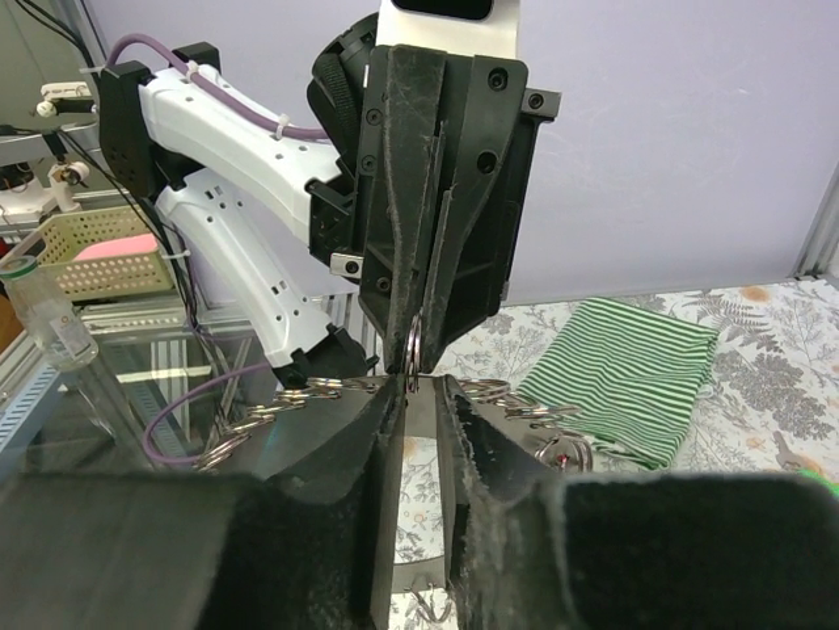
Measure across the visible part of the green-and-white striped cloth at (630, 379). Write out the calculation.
Real size ≈ 18.7 cm
Edge pixels: (548, 349), (694, 404)
Apparent size = √((694 - 548)² + (404 - 349)²) = 156 px
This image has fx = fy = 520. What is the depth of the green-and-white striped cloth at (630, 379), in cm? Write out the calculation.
Depth = focal length · real size / apparent size = 520 · 18.7 / 156 = 62.3 cm
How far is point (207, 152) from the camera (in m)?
0.391
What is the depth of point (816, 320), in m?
0.717
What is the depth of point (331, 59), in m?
0.263
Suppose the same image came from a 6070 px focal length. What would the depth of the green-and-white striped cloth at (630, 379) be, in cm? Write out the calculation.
Depth = focal length · real size / apparent size = 6070 · 18.7 / 156 = 727.6 cm
